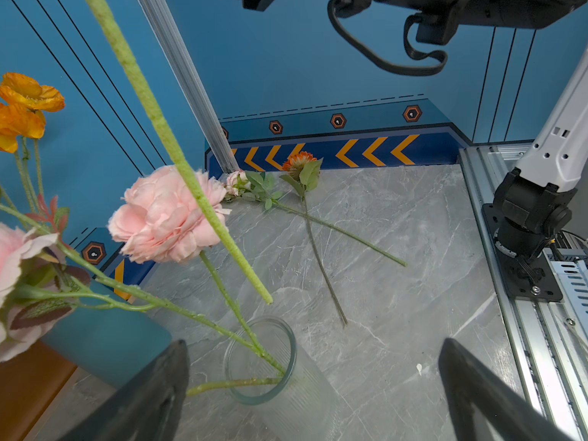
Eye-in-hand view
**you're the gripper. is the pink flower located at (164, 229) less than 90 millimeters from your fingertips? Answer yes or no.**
no

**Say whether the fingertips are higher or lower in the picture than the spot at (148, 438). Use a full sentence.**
In the picture, the fingertips appear higher than the spot at (148, 438).

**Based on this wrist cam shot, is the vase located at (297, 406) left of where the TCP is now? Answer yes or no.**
yes

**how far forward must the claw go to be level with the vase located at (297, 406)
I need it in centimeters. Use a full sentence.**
To be level with the vase located at (297, 406), the gripper must still advance 7.2 centimeters.

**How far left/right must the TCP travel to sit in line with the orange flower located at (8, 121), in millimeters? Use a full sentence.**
To line the gripper up with the orange flower located at (8, 121), it needs to move 312 millimeters left.

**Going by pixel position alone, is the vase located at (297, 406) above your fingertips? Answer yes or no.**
No.

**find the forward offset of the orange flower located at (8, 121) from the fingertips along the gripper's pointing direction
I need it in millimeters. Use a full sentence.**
The forward offset of the orange flower located at (8, 121) from the gripper's fingertips along the gripper's pointing direction is 217 millimeters.

